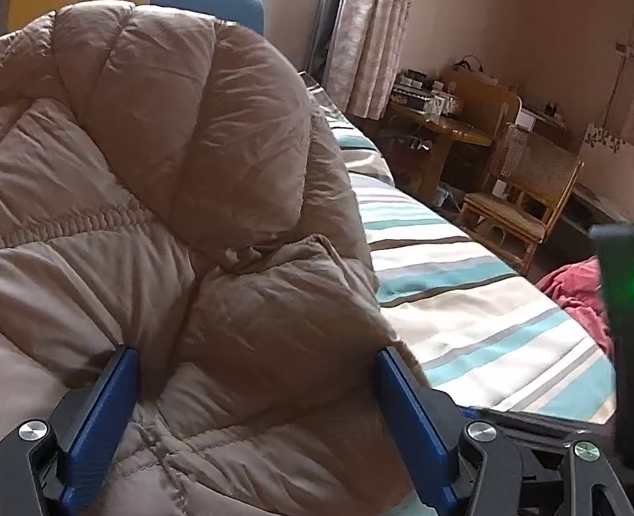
**Question:** i need the depth for the wooden chair at (526, 189)
Roughly is fine. Don't use digits.
**Answer:** one hundred sixty-two centimetres

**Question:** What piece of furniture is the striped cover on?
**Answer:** Bed

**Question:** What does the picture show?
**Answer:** A gripper with two blue-padded fingers is at a puffy beige quilted item over a striped bed, with furniture in the background.

**Question:** Let me know the depth of pixel (256, 19). Roughly is fine. Don't use digits.
**Answer:** one hundred six centimetres

**Question:** What distance separates pixel (488, 13) from the camera? Roughly is fine. Don't use digits.
**Answer:** one hundred eighty-five centimetres

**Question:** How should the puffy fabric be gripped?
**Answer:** Gently pinch a fold

